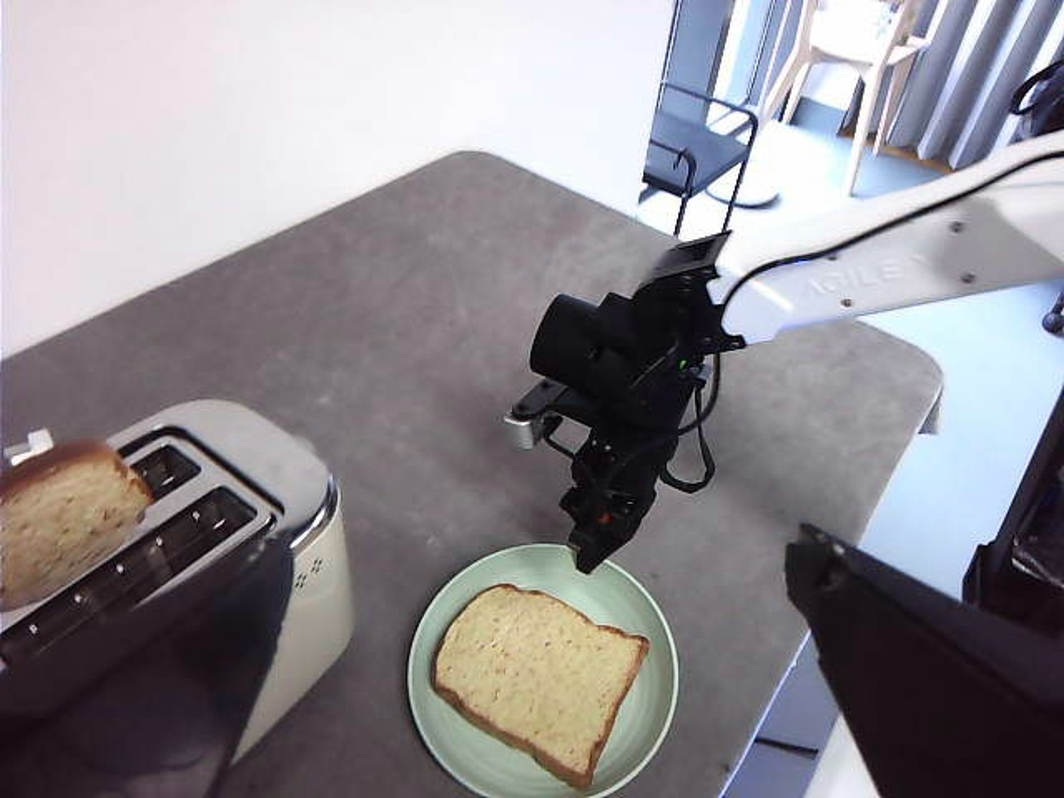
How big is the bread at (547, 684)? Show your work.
True span ≈ 14.0 cm
Opposite edges: (445, 638), (616, 715)
Span in the image = √((616 − 445)² + (715 − 638)²) = 188 px
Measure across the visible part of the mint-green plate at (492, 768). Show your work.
True span ≈ 20.7 cm
Opposite edges: (408, 670), (677, 670)
Span in the image = 677 − 408 = 269 px
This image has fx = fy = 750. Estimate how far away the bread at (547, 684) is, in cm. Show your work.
Depth = focal length × true span / span in the image = 750 × 14.0 / 188 = 55.9 cm
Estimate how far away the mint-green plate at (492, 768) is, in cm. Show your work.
Depth = focal length × true span / span in the image = 750 × 20.7 / 269 = 57.7 cm
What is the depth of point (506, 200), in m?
1.110
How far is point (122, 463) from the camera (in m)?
0.441
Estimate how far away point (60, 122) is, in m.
0.708
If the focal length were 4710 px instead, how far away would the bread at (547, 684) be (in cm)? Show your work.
Depth = focal length × true span / span in the image = 4710 × 14.0 / 188 = 350.7 cm
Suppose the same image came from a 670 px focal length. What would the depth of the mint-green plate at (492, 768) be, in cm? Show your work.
Depth = focal length × true span / span in the image = 670 × 20.7 / 269 = 51.6 cm
